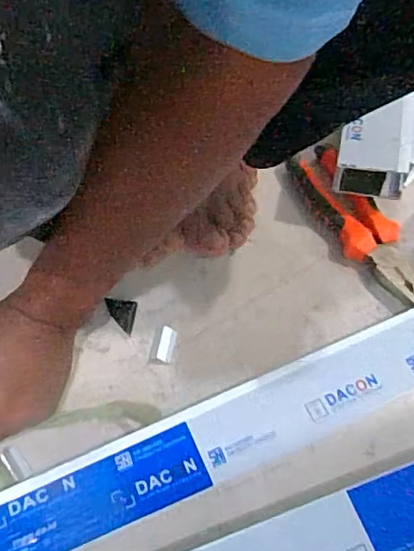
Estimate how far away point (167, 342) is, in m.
0.475
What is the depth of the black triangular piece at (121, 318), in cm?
49.2
